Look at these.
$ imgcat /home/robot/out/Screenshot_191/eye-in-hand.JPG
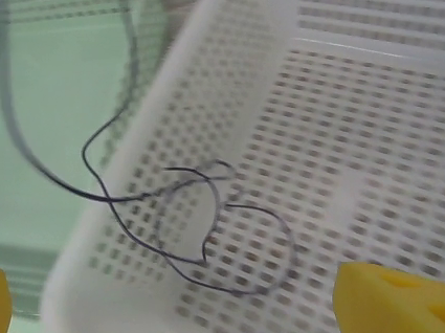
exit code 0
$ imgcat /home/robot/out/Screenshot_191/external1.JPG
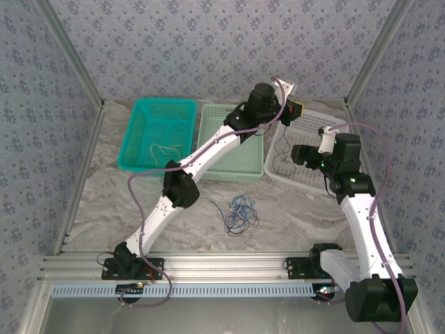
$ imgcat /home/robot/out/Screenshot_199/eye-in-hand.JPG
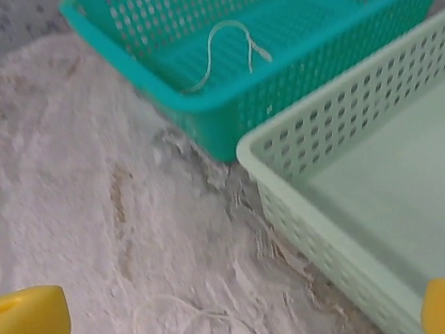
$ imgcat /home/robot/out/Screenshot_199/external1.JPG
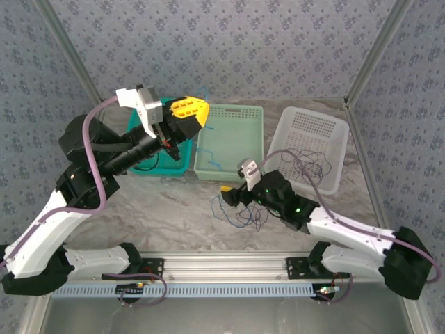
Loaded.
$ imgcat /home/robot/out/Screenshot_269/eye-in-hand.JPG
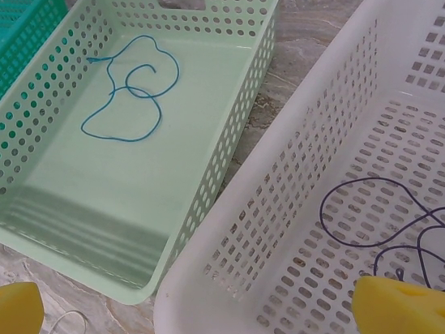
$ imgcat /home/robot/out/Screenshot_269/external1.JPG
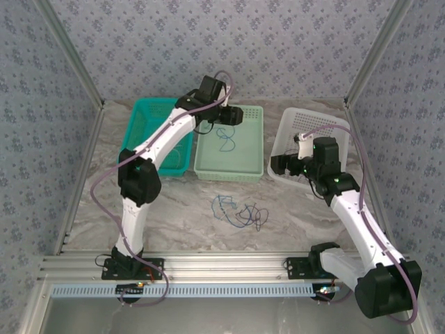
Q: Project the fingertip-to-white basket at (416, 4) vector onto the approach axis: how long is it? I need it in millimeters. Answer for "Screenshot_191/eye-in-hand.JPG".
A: Around 250 millimeters.
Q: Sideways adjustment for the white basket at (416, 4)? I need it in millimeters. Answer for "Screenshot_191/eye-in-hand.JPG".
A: Right 191 millimeters.
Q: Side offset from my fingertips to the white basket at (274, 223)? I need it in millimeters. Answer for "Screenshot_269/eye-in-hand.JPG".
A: Right 63 millimeters.
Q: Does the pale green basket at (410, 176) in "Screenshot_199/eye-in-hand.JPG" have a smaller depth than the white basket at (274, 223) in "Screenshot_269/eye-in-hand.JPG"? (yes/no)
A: No.
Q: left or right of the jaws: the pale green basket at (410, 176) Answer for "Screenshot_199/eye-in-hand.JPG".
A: Right.
